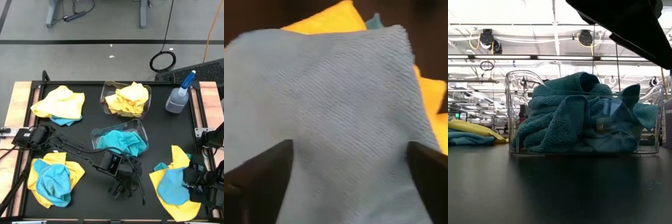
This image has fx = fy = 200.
Looking at this wrist-camera photo, should the end effector go up or down to be pointed right at the turquoise towel at pixel (x=320, y=99)?
Options: up | down
Answer: up
Should the end effector go left or right so it's aligned with the turquoise towel at pixel (x=320, y=99)?
Options: right | left
Answer: left
How much farther forward along the approach axis is the turquoise towel at pixel (x=320, y=99) than the fingertips?
Answer: 0.011 m.
